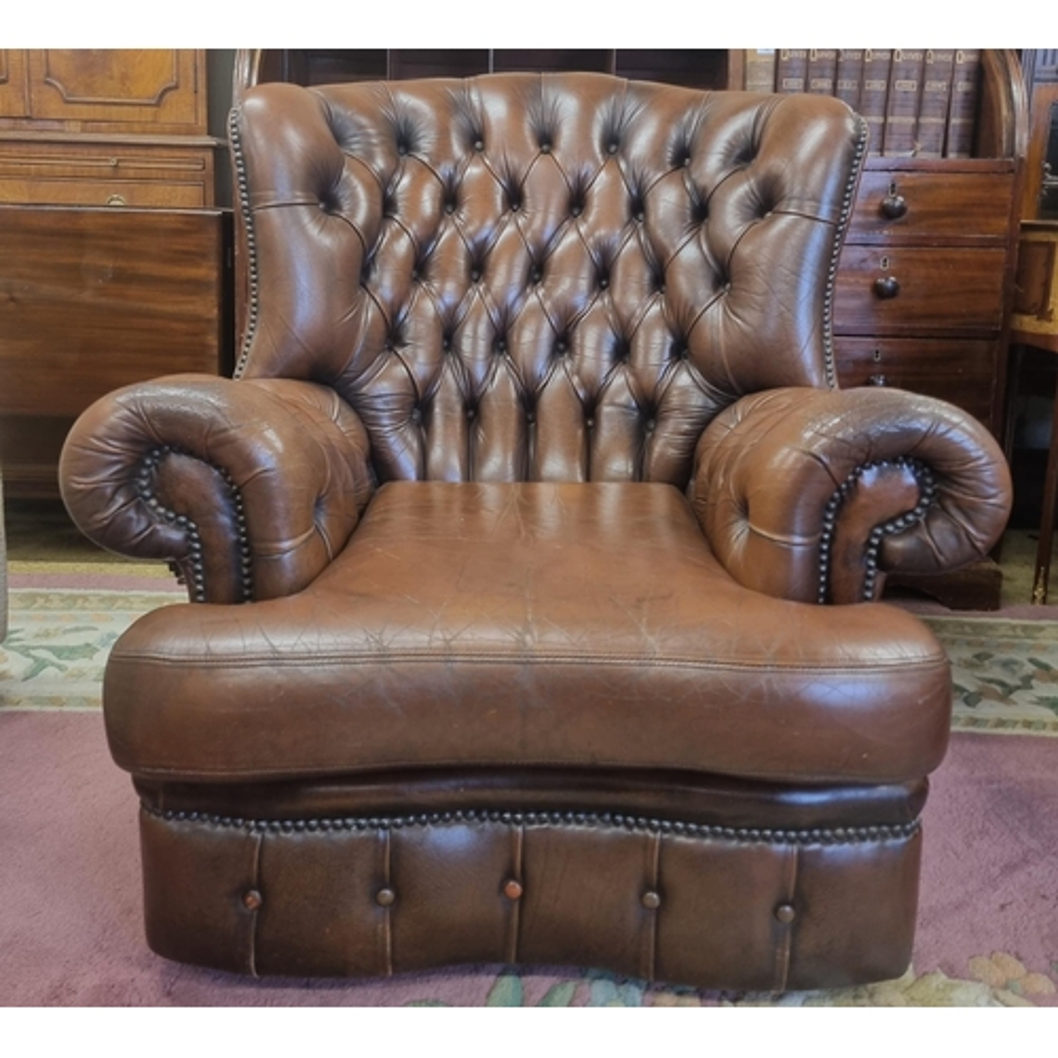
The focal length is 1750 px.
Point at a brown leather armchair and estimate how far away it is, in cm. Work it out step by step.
Position in the image: (538, 551)
Edge pixels: (525, 957), (544, 81)
Apparent span = sqrt((544 - 525)**2 + (957 - 81)**2) = 876 px
Real span ~ 83.5 cm
Depth = focal length * real span / apparent span = 1750 * 83.5 / 876 = 166.8 cm
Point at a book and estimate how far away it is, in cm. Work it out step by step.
Position in the image: (936, 102)
Edge pixels: (929, 157), (940, 49)
Apparent span = sqrt((940 - 929)**2 + (157 - 49)**2) = 109 px
Real span ~ 18.3 cm
Depth = focal length * real span / apparent span = 1750 * 18.3 / 109 = 293.8 cm
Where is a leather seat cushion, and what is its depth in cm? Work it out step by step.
Position in the image: (530, 654)
Edge pixels: (117, 654), (942, 654)
Apparent span = 942 - 117 = 825 px
Real span ~ 74.3 cm
Depth = focal length * real span / apparent span = 1750 * 74.3 / 825 = 157.6 cm
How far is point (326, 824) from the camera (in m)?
1.635
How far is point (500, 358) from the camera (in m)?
2.217
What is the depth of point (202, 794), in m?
1.627
